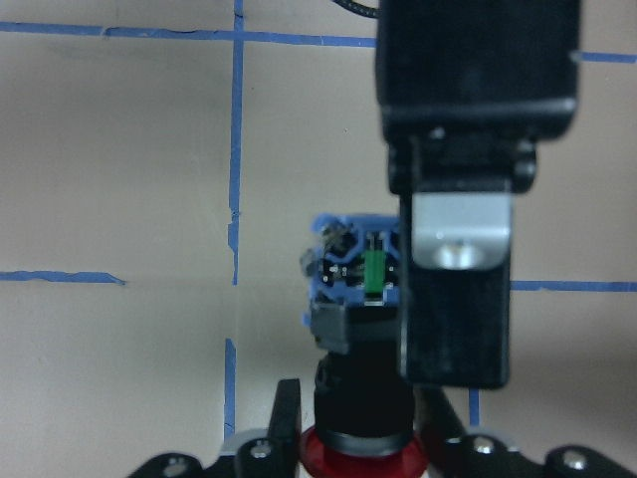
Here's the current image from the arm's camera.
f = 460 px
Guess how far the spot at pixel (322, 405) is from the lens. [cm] 12.8
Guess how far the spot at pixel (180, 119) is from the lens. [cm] 45.7
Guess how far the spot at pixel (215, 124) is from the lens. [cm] 45.9
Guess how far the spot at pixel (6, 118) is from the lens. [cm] 44.5
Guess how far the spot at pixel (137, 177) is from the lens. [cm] 45.0
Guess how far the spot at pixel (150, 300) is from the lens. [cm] 44.3
